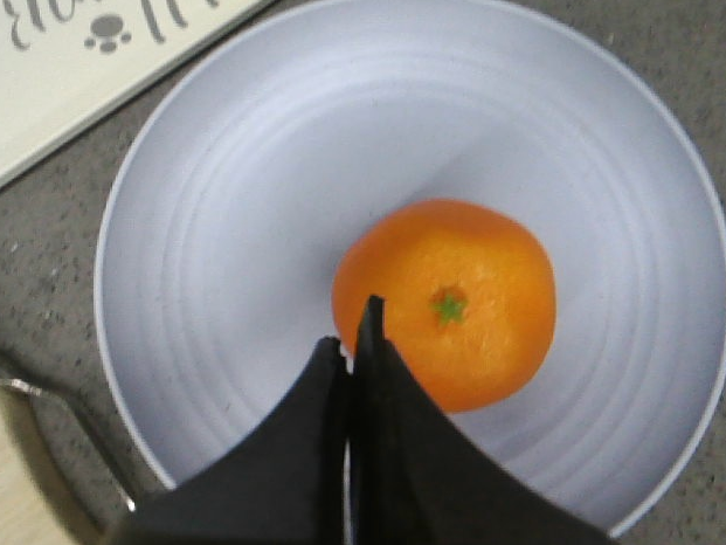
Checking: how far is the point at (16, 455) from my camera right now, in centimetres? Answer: 21.8 cm
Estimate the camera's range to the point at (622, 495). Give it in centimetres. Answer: 20.0 cm
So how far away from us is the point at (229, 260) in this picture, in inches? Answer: 9.2 in
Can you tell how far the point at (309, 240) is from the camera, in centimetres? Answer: 23.8 cm
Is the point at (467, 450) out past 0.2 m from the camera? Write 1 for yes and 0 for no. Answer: 0
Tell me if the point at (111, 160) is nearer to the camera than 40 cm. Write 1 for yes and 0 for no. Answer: 1
